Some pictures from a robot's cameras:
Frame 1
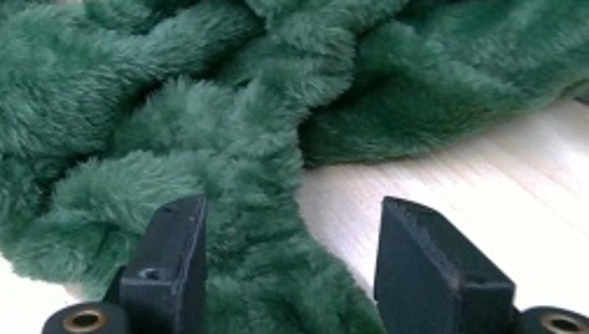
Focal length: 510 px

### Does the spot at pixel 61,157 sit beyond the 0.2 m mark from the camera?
No

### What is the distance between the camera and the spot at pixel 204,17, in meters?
0.139 m.

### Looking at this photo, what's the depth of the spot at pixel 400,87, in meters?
The depth is 0.138 m.

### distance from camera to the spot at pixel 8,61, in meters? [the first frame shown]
Roughly 0.124 m from the viewpoint.

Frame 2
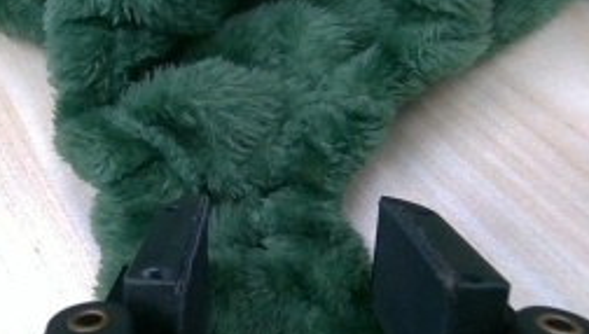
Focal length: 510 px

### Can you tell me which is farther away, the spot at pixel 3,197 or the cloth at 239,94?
It's the spot at pixel 3,197.

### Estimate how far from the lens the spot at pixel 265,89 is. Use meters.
0.110 m from the camera.

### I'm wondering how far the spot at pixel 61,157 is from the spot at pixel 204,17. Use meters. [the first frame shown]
About 0.053 m apart.

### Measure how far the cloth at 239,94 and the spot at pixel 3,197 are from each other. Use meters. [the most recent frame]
Roughly 0.077 m in a straight line.

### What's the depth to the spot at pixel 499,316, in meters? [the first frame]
Roughly 0.069 m.

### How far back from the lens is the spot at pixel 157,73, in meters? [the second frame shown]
0.118 m.

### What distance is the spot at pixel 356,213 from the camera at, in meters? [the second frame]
It's 0.113 m away.

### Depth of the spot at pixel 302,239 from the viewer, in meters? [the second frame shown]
0.100 m from the camera.

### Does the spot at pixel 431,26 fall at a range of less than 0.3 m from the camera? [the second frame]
Yes

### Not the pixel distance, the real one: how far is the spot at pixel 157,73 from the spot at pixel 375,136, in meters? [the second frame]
roughly 0.052 m

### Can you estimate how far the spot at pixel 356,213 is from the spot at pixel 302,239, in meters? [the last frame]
They're about 0.018 m apart.

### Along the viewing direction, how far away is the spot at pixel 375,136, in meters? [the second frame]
The spot at pixel 375,136 sits about 0.110 m away.

